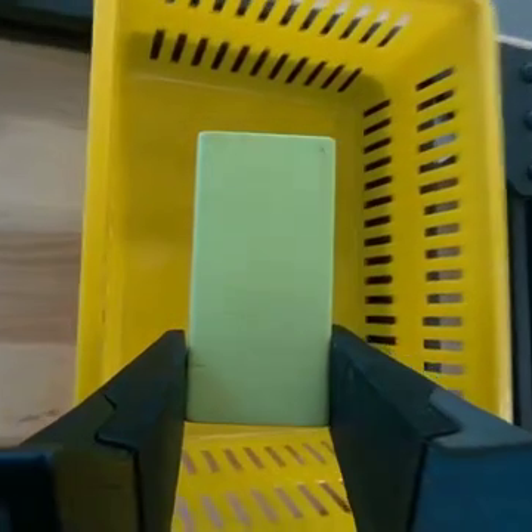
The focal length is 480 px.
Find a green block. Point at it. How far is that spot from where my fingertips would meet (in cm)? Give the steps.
Where the fingertips would meet: pixel (254, 348), depth ≈ 10.9 cm
Green block: pixel (263, 216), depth ≈ 10.2 cm
Ahead = object depth − fingertip depth = 10.2 − 10.9 = -0.7 cm
Right of the fingertips ≈ 0.1 cm
Down from the fingertips ≈ -2.9 cm
Straight-line distance = √(ahead² + right² + down²) = √((-0.7)² + 0.1² + (-2.9)²) = 3.0 cm
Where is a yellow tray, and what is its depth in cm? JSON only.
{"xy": [371, 74], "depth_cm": 16.9}
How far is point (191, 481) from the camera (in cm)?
13.3
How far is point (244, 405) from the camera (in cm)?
9.7
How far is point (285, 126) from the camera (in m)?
0.178
